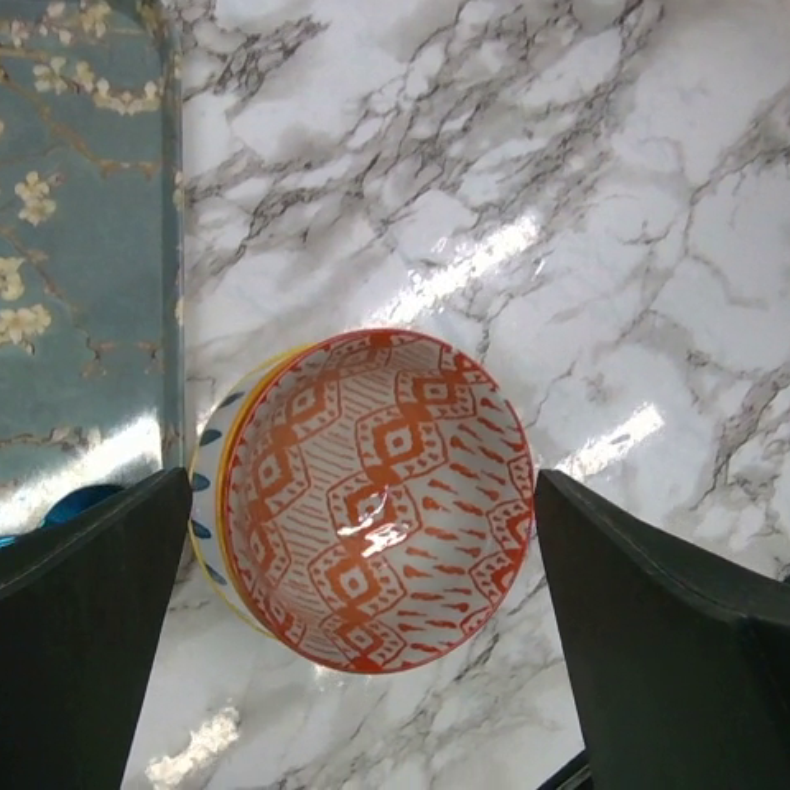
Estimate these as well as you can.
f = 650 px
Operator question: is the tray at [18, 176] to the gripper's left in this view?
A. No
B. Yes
B

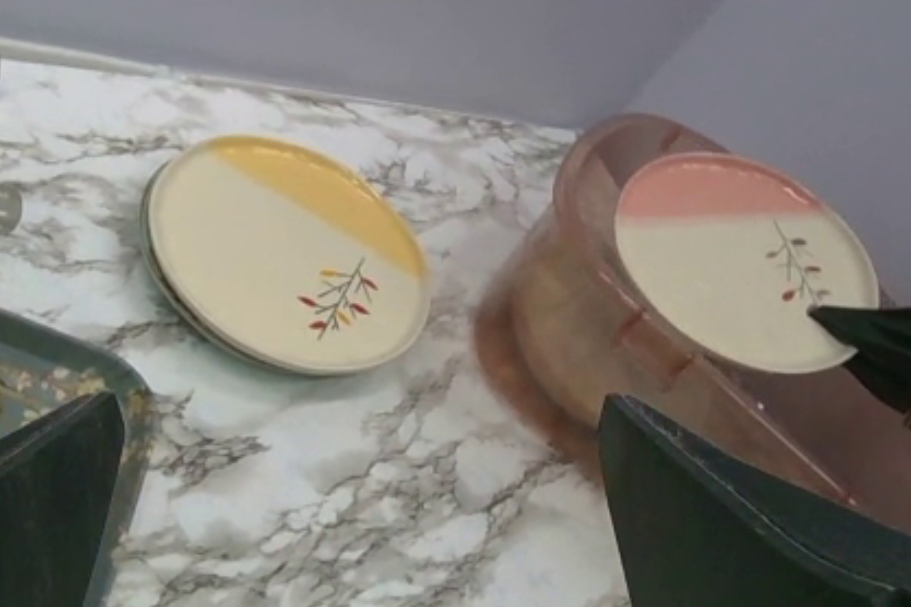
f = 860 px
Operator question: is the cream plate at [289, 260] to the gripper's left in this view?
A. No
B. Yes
B

